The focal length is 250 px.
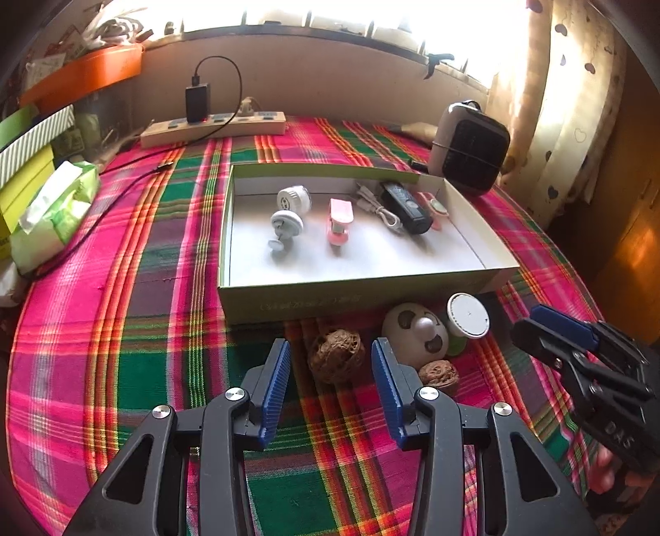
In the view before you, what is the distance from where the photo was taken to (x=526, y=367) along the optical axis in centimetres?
15.9

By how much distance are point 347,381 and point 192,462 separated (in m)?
0.099

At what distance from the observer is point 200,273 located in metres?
0.166

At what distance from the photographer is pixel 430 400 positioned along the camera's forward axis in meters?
0.073

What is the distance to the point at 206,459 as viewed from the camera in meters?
0.047

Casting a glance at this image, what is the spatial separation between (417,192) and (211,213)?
213 mm

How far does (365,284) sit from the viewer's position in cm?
14.1

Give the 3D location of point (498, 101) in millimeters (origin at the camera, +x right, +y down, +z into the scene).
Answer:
(403, -429, 392)

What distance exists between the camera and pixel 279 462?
0.102 metres

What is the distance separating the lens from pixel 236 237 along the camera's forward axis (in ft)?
0.628

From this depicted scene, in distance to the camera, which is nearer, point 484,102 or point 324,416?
point 324,416

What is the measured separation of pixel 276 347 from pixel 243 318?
4.2 centimetres

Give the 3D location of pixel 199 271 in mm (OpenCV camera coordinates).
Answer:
(-95, -7, 167)

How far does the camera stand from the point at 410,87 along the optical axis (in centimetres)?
46.1

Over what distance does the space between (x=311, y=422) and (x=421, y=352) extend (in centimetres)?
7.4

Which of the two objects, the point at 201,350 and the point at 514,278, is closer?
the point at 201,350

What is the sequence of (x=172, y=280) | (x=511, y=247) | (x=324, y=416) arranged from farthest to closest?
(x=511, y=247) → (x=172, y=280) → (x=324, y=416)

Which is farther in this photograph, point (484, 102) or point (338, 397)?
point (484, 102)

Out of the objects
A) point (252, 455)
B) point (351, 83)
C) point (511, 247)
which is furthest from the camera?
point (351, 83)

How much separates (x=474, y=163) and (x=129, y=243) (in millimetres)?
428

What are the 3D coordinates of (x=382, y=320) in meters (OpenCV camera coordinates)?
(0.035, 0.027, 0.167)

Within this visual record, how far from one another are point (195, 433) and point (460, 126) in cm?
39.5

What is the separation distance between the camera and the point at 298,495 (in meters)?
0.091
